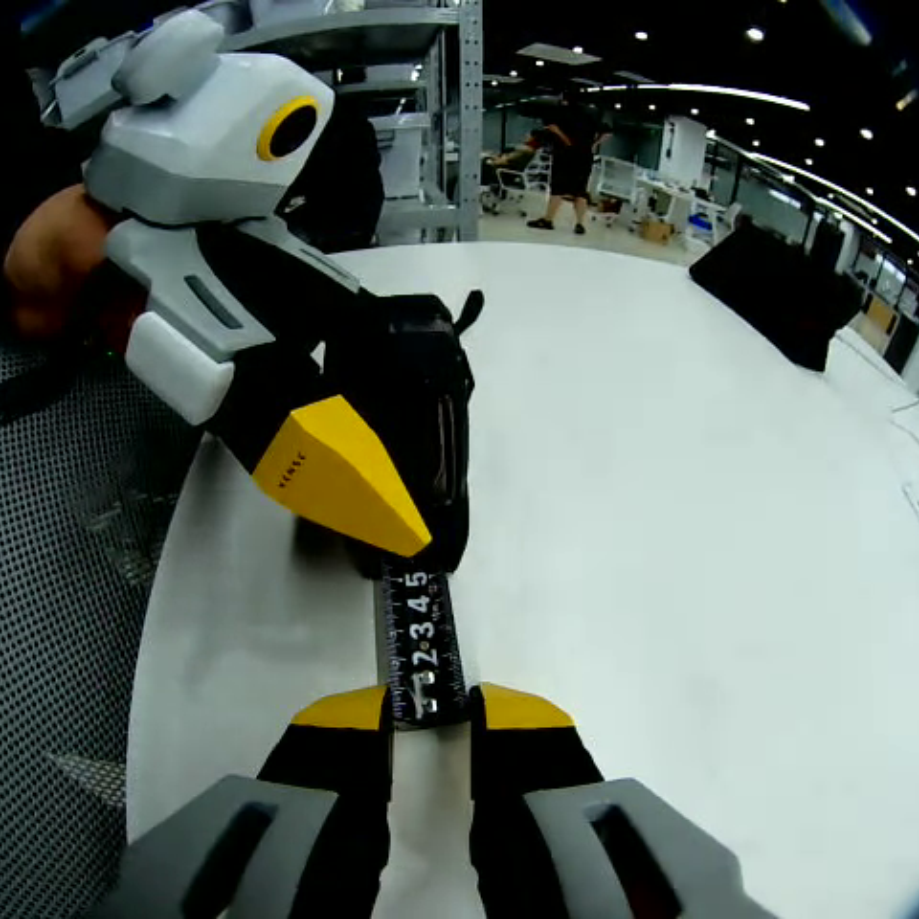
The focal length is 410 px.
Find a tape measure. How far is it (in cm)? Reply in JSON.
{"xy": [425, 680], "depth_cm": 10.8}
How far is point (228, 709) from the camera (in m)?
0.118
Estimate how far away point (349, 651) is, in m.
0.136
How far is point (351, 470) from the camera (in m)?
0.100
